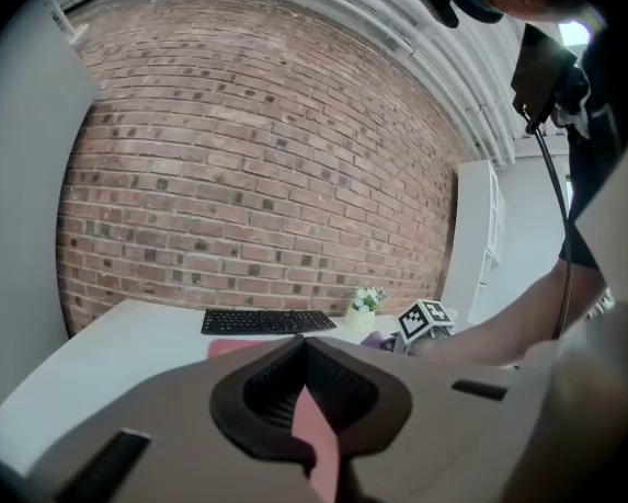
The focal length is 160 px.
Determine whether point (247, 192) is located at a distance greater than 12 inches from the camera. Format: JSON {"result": true}
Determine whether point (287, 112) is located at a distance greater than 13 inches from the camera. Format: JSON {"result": true}
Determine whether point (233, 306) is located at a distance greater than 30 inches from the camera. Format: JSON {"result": false}
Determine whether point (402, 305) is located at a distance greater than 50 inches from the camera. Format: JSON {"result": false}
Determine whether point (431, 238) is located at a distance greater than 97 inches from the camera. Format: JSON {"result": false}
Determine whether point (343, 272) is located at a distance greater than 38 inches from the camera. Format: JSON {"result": false}
